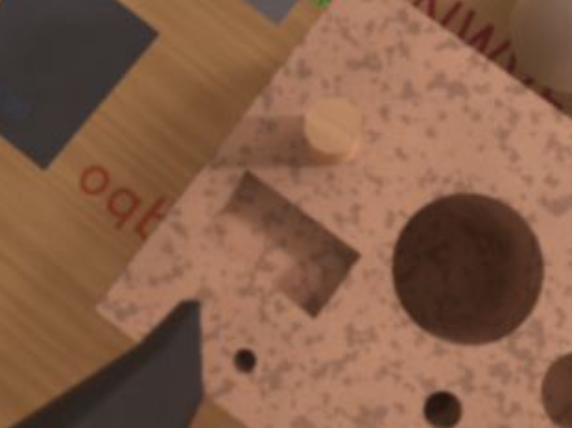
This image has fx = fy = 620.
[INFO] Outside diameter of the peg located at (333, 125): 0.6 inches
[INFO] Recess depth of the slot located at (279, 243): 0.4 inches
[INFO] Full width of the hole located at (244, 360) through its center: 0.3 inches
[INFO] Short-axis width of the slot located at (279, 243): 1.0 inches
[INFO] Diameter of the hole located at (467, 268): 1.8 inches
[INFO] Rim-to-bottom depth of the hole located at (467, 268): 2.4 inches
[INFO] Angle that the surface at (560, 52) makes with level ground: 85 deg
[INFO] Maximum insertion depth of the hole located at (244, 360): 0.5 inches
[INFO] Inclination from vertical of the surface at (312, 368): 90 deg
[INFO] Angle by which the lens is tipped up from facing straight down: 6 deg
